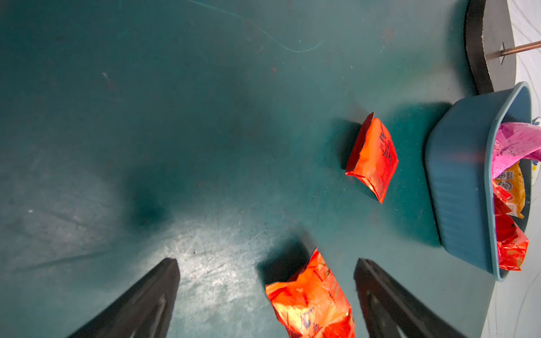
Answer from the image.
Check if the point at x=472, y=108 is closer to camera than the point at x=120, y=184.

no

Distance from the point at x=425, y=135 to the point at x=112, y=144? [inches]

Best guess: 13.3 in.

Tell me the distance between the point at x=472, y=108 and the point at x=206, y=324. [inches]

My estimate is 14.2 in.

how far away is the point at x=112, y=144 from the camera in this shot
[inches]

4.1 in or so.

